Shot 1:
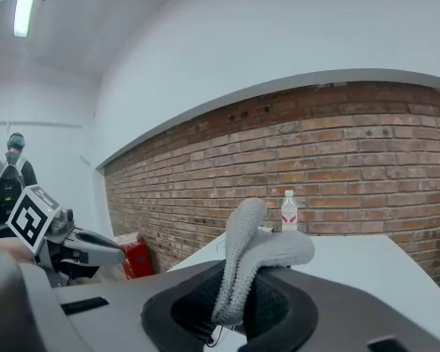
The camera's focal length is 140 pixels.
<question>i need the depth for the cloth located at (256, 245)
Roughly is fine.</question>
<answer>0.09 meters.</answer>
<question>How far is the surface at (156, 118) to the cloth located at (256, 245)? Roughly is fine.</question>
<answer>1.03 meters.</answer>
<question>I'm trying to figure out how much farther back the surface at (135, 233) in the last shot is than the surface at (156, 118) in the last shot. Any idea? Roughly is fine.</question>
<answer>0.39 meters.</answer>
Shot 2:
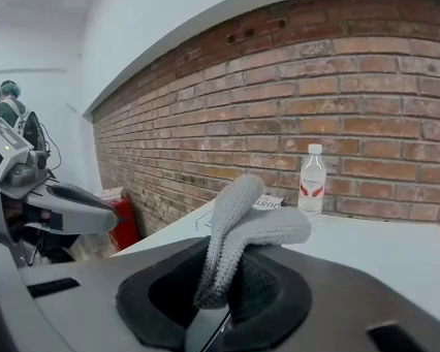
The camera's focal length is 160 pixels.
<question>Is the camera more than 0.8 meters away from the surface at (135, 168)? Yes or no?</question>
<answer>Yes.</answer>
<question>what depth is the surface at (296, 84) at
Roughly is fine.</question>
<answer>0.40 meters.</answer>
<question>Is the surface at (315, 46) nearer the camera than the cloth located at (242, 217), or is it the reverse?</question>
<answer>The cloth located at (242, 217).</answer>
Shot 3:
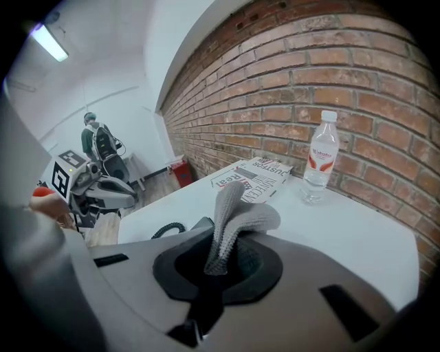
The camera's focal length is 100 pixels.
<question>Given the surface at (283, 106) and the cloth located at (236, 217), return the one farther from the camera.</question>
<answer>The surface at (283, 106).</answer>
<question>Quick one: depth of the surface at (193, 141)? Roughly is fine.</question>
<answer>1.00 meters.</answer>
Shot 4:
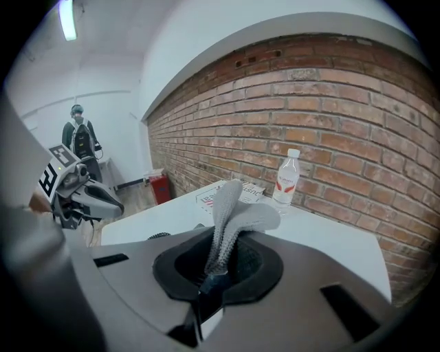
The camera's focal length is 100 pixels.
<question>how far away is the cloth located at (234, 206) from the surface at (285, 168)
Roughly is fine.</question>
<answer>0.24 meters.</answer>
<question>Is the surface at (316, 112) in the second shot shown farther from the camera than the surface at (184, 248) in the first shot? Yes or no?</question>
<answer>No.</answer>
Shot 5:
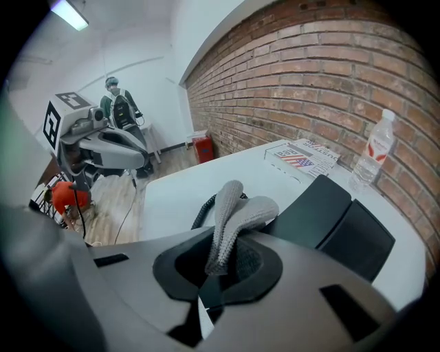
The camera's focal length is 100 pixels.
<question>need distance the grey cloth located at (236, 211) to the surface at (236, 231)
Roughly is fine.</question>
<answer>0.02 meters.</answer>
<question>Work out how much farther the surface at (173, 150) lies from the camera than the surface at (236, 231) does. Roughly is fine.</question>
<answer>2.39 meters.</answer>
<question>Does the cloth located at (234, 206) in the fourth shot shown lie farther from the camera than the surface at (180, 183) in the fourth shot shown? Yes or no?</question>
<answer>No.</answer>
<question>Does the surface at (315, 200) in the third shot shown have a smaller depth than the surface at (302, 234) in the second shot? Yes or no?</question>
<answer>No.</answer>
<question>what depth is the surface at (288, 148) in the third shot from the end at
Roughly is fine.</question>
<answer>0.32 meters.</answer>
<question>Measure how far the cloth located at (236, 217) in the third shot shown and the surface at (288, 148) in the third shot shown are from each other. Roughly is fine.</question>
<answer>0.35 meters.</answer>
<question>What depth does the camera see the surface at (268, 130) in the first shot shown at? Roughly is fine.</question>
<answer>0.65 meters.</answer>
